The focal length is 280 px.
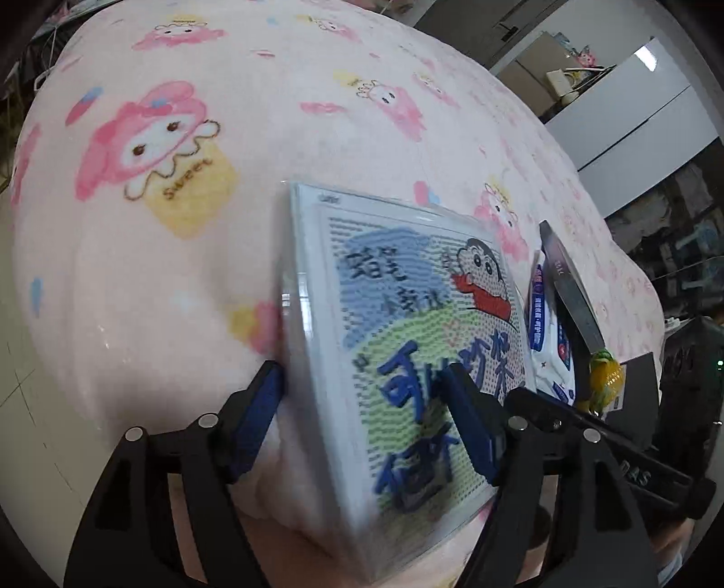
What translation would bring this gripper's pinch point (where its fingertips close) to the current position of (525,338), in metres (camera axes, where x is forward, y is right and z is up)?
(0.041, 0.117, 0.004)

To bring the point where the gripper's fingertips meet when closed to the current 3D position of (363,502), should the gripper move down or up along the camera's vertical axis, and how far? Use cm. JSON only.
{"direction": "down", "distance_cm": 3.6}

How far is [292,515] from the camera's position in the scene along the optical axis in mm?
78

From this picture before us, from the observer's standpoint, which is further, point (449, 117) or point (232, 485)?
point (449, 117)

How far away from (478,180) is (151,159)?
0.860 ft

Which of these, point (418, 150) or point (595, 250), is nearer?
point (418, 150)

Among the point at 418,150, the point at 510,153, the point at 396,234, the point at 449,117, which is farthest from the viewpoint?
the point at 510,153

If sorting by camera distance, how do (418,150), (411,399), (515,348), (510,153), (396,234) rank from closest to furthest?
(411,399), (396,234), (515,348), (418,150), (510,153)

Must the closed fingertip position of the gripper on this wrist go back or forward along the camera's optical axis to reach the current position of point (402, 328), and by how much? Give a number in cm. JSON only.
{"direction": "back", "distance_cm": 2.0}

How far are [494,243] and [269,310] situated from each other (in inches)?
6.34

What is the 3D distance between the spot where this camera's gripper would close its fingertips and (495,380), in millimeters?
78

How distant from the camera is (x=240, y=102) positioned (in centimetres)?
11.8

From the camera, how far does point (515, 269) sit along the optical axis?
0.22 metres

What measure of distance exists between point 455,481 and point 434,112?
325mm

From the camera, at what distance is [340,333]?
0.10 meters

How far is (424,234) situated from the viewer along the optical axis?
0.448ft

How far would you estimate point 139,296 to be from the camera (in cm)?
7.8

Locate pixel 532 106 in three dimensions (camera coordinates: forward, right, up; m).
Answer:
(1.328, 1.205, 1.318)

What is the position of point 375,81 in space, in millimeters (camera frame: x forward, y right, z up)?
(210, 15, 206)

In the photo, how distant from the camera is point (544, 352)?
7.34 inches

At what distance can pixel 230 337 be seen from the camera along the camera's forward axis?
8.7 cm

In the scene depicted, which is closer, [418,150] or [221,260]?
[221,260]

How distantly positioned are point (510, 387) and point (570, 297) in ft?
0.44

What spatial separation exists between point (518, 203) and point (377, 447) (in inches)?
12.39

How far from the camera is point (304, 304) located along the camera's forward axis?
92 millimetres

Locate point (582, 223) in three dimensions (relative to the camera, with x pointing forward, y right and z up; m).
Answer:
(0.553, 0.596, 0.193)

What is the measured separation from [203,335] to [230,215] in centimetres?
4.6
